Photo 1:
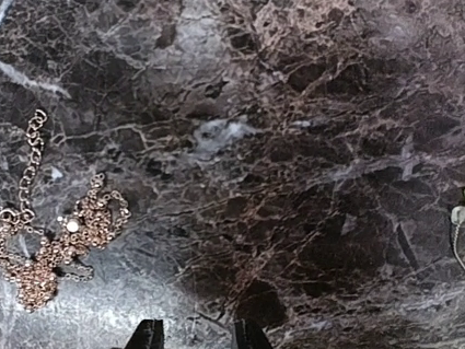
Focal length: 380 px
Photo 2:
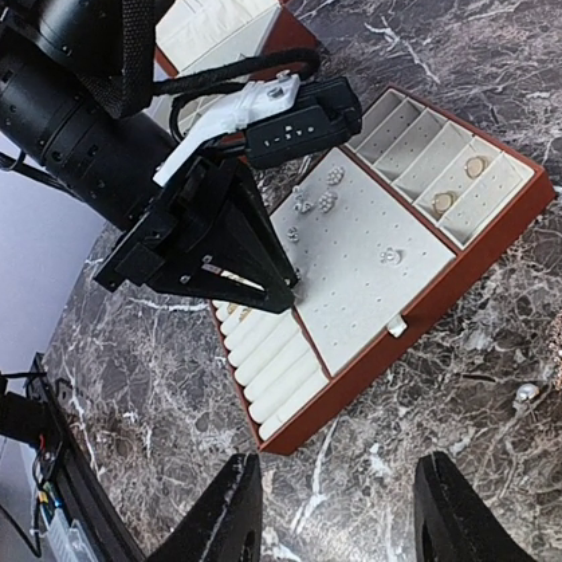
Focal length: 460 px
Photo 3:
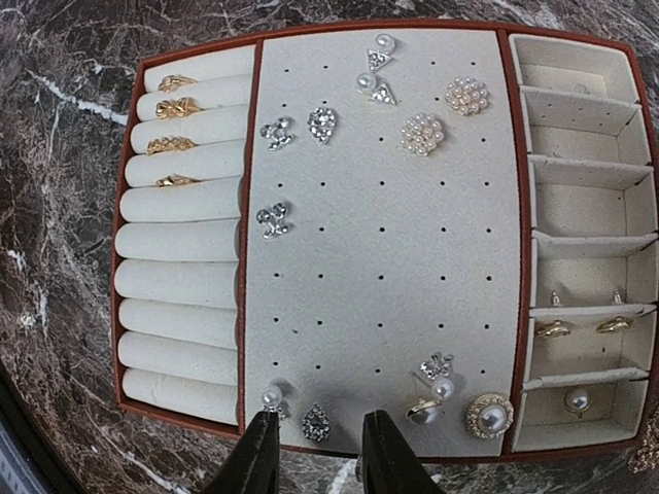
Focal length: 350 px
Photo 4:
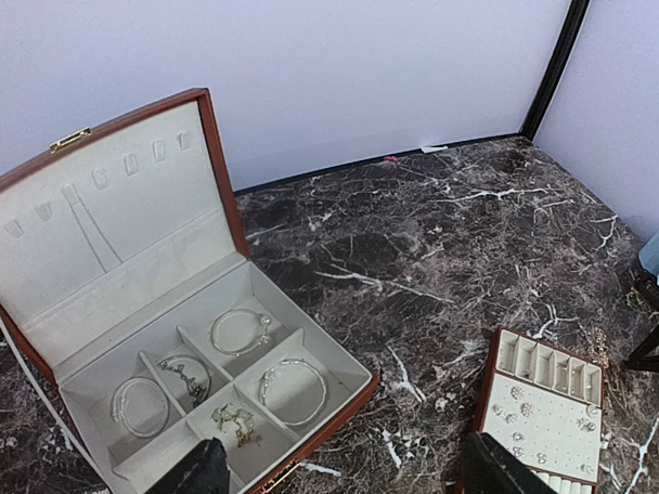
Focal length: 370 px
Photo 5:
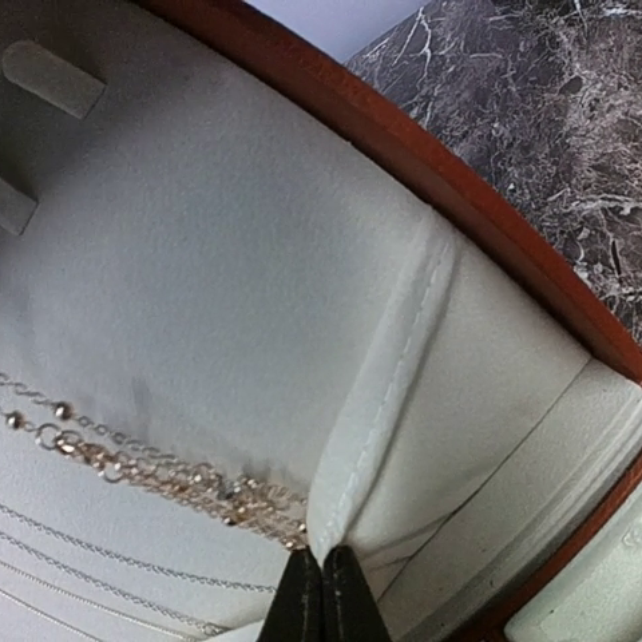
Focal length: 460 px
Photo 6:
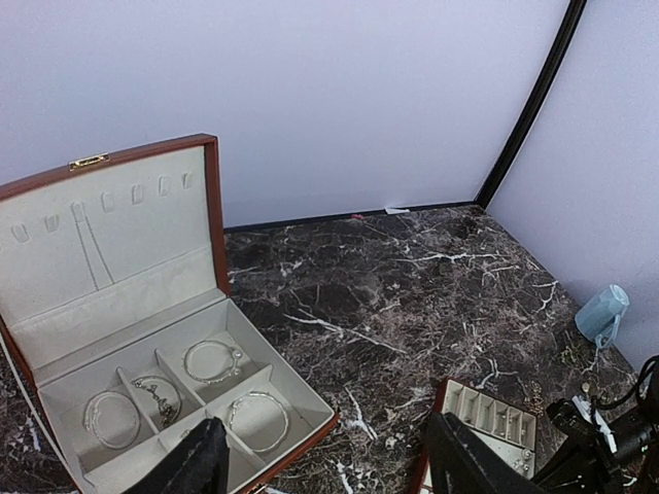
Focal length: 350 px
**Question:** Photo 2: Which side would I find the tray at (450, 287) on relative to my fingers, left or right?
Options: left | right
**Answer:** right

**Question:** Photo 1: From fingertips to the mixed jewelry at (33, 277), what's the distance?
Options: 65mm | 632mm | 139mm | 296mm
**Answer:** 65mm

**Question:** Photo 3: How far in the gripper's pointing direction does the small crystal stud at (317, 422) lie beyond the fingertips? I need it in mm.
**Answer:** 8mm

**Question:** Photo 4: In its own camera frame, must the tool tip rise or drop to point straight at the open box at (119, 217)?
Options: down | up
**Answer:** up

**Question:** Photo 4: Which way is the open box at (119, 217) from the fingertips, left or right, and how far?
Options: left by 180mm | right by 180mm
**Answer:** left by 180mm

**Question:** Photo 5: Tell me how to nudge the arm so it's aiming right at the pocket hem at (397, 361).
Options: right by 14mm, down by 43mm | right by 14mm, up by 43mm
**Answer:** right by 14mm, up by 43mm

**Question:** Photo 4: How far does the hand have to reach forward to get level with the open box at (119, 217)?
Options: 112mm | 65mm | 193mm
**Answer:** 193mm

